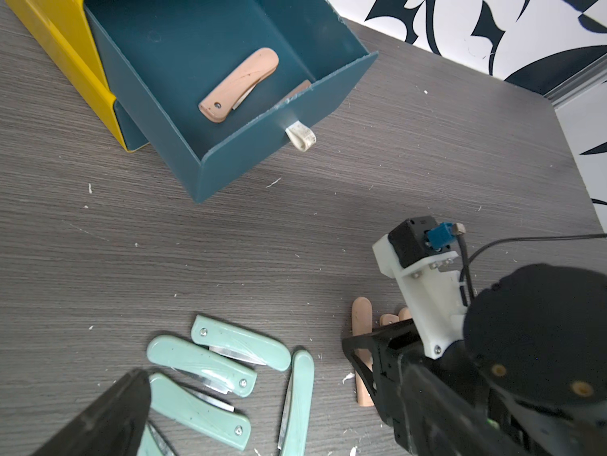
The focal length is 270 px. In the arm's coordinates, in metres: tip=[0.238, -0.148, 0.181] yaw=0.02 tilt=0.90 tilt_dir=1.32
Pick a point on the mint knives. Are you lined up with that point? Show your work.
Mint knives: pixel (200, 363)
Going straight down, the gripper lands at: (213, 364)
Error right in the image ≈ -0.011 m
Error up in the image ≈ 0.001 m
Image right, in the arm's axes = (cos(yaw), sin(yaw)) = (cos(0.02), sin(0.02)) = (1.000, 0.020)
Image up, in the arm's axes = (-sin(yaw), cos(yaw)) = (-0.020, 1.000)
Move = error right × image right + error up × image up = -0.011 × (1.000, 0.020) + 0.001 × (-0.020, 1.000) = (-0.011, 0.001) m
Goal = tip + move = (0.238, -0.148) + (-0.011, 0.001) = (0.227, -0.147) m
Length of the move = √((-0.011)² + 0.001²) = 0.011 m
Lined up (within 0.02 m)? 0.011 < 0.02, so yes
